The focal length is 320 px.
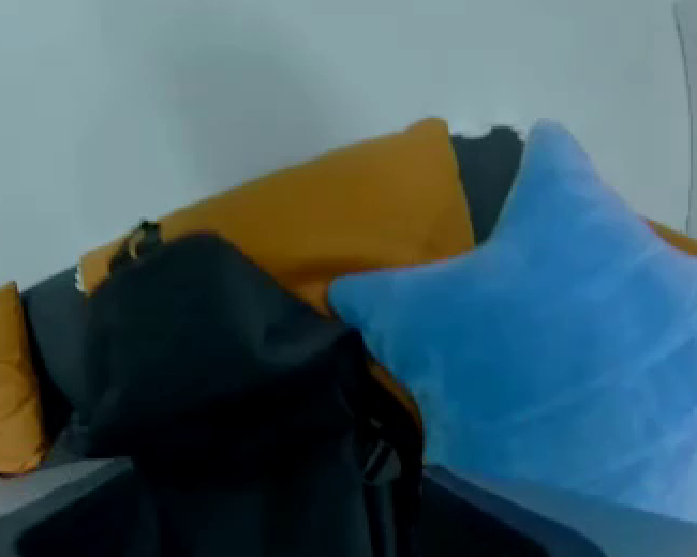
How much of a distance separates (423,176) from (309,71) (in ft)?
0.71

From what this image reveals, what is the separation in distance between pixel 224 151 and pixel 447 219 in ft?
1.05

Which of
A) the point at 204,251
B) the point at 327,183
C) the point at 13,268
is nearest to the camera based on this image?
the point at 204,251

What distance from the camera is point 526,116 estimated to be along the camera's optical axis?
1.441ft

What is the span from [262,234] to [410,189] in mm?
161

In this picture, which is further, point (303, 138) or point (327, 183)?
point (303, 138)

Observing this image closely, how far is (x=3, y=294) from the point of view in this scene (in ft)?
1.33

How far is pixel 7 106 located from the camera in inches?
13.84

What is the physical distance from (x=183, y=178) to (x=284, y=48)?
237 millimetres

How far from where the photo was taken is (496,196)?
383mm

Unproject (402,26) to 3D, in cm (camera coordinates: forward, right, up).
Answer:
(38.8, 8.3, 33.4)

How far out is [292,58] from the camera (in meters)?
0.40

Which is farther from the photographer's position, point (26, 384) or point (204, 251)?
point (26, 384)

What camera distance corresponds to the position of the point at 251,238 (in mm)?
313

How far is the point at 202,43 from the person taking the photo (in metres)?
0.38

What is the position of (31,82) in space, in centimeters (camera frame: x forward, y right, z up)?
(34.6, -50.6, 36.0)

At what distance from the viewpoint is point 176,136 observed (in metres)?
0.42

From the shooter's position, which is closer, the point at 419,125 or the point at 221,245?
the point at 221,245

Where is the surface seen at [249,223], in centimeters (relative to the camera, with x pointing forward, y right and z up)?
(32.1, -9.9, 5.8)

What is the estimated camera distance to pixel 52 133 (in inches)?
15.30

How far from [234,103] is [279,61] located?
0.09 m

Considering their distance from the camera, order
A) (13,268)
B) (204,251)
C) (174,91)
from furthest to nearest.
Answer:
(13,268) > (174,91) > (204,251)

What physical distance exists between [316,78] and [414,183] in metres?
0.21
